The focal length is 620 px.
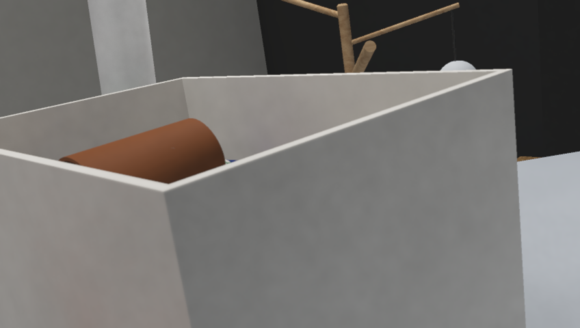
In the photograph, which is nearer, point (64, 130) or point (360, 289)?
point (360, 289)

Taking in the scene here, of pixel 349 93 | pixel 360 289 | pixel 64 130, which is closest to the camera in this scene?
pixel 360 289

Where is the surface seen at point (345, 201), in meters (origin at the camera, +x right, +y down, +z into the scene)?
(0.026, 0.018, 0.296)

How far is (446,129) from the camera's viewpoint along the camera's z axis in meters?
0.349

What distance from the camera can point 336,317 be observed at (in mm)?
299

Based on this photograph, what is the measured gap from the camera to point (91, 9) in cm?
71.0

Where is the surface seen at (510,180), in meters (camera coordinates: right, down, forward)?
(0.144, 0.011, 0.404)

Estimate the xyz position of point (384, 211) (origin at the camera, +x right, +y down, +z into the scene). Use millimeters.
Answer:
(48, 24, 317)

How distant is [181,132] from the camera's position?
1.522 feet

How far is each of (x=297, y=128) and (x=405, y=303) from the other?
0.244 metres

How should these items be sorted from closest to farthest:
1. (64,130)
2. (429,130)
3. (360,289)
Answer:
(360,289) < (429,130) < (64,130)

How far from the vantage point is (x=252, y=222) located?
0.847 ft

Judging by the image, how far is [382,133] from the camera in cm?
31.1

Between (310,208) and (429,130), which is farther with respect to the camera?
(429,130)

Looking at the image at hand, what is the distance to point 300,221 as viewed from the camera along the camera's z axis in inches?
10.91

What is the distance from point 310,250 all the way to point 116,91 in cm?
50.5

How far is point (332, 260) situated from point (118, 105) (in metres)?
0.389

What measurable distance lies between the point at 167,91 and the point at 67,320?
1.121ft

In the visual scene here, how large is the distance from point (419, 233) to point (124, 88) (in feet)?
1.583

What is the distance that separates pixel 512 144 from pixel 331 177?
171 mm

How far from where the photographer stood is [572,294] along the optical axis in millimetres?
545

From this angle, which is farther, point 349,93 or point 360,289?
point 349,93

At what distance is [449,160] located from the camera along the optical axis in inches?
13.91
